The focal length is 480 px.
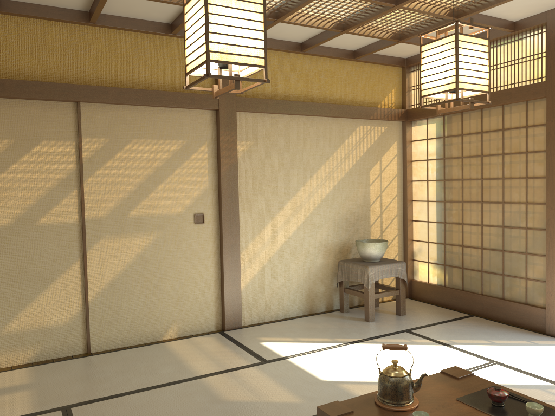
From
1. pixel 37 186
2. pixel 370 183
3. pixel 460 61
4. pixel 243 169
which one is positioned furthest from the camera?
pixel 370 183

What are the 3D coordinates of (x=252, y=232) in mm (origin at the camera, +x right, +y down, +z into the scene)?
(-265, 259, 5056)

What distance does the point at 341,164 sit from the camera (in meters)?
5.60

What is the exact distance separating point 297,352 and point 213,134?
224cm

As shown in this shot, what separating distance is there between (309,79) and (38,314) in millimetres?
3578

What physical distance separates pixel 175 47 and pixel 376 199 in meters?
2.90

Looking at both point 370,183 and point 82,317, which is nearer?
point 82,317

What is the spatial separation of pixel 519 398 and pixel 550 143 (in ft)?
9.25

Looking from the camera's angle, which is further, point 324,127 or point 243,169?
point 324,127

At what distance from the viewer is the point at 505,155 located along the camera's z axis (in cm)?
490

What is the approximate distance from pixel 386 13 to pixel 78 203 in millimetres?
3199

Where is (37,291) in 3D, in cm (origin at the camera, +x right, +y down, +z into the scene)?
(-205, 71, 411)

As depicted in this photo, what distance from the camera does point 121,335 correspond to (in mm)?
4436

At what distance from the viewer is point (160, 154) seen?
4.56m

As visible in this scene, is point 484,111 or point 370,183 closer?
point 484,111

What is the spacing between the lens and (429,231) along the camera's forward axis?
5.84 meters

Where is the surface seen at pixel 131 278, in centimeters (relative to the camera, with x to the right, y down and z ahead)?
(-136, 66, 446)

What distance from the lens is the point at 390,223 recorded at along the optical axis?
599 centimetres

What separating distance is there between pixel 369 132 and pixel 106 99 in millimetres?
3045

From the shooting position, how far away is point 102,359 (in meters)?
4.10

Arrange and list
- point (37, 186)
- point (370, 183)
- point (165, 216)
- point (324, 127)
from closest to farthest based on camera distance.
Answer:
1. point (37, 186)
2. point (165, 216)
3. point (324, 127)
4. point (370, 183)

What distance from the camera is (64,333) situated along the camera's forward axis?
422cm

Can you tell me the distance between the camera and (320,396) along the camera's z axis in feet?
10.8
